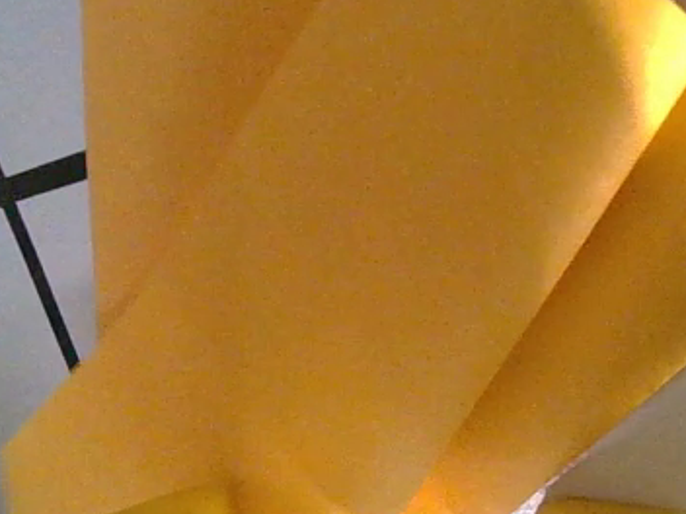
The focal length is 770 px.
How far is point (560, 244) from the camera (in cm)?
6.9
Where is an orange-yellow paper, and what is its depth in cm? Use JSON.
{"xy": [464, 104], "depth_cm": 7.0}
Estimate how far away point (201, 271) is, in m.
0.09
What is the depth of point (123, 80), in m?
0.10
